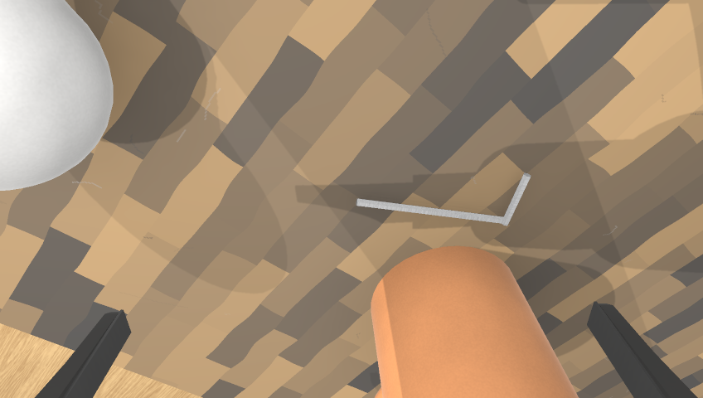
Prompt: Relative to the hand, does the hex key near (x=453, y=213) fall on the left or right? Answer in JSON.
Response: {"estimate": "right"}

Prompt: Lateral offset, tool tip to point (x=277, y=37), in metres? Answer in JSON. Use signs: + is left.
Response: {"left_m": 0.025}

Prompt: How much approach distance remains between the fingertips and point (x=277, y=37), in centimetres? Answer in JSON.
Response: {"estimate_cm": 6.7}

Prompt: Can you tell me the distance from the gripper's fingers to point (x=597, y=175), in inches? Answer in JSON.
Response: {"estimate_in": 4.9}

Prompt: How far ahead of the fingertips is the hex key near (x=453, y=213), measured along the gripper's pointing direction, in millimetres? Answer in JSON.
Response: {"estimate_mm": 75}

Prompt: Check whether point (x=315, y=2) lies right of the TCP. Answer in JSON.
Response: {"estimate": false}

